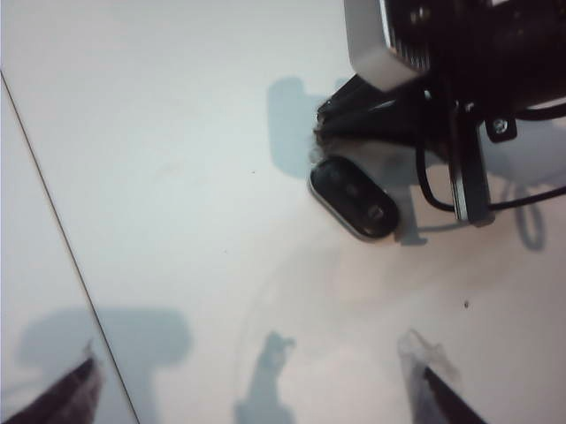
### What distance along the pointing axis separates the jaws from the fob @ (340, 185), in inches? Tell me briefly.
The approach depth from the fingertips to the fob @ (340, 185) is about 7.0 in.

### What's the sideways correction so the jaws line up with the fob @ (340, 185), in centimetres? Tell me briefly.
To line the gripper up with the fob @ (340, 185), it needs to move 4.1 cm right.

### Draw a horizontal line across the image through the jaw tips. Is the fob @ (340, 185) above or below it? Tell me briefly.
In the image, the fob @ (340, 185) is above the jaw tips.

